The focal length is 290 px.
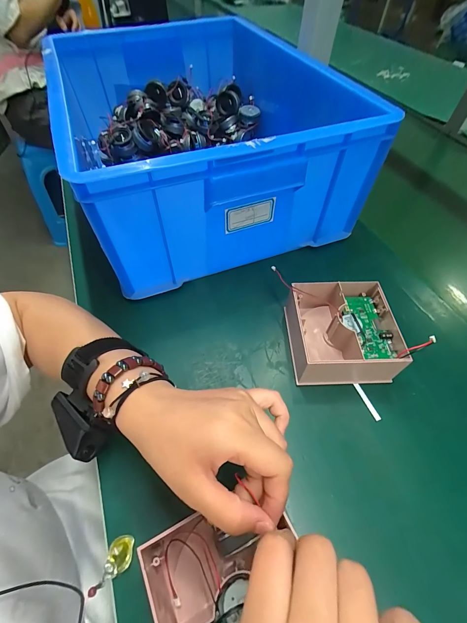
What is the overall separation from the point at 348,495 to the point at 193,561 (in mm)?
139

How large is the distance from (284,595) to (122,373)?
0.527 ft

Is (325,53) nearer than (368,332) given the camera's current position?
No

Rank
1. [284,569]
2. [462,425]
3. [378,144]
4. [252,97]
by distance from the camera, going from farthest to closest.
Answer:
[252,97] > [378,144] > [462,425] > [284,569]

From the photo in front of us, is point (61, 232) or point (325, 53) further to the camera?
point (61, 232)

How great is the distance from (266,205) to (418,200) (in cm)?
62.7

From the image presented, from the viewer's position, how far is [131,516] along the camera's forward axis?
0.817 feet

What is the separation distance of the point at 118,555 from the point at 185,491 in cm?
11.2

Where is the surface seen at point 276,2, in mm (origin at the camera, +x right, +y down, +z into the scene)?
(183, -1326, 1239)

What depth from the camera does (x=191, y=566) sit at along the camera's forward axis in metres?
0.218

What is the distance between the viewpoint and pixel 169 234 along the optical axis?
1.078 feet

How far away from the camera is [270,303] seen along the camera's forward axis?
0.374m

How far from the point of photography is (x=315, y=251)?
0.432m

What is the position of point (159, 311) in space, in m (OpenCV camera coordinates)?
(-0.092, 0.000, 0.359)

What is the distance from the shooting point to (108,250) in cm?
31.0

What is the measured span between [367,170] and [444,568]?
389 millimetres

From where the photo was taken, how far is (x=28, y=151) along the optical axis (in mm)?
1150

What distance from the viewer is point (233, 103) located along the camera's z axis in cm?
52.1

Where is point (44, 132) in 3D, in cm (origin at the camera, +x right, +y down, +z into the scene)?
(-67.3, -63.8, 102.8)

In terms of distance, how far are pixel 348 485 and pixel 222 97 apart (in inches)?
24.09

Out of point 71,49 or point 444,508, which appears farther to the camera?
point 71,49

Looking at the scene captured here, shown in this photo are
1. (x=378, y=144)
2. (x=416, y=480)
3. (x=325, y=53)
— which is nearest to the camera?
(x=416, y=480)

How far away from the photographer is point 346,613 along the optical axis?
0.384ft
